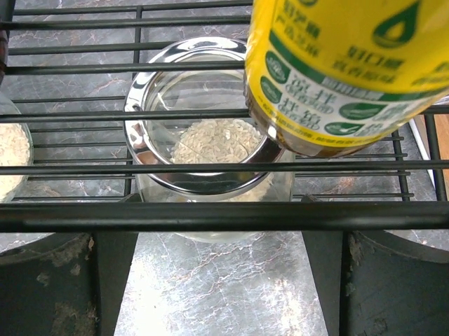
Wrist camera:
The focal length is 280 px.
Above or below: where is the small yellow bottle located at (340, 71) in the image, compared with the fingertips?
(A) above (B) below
(A)
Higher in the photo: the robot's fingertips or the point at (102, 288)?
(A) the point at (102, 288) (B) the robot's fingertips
(B)
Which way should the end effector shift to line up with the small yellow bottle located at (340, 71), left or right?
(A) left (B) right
(B)
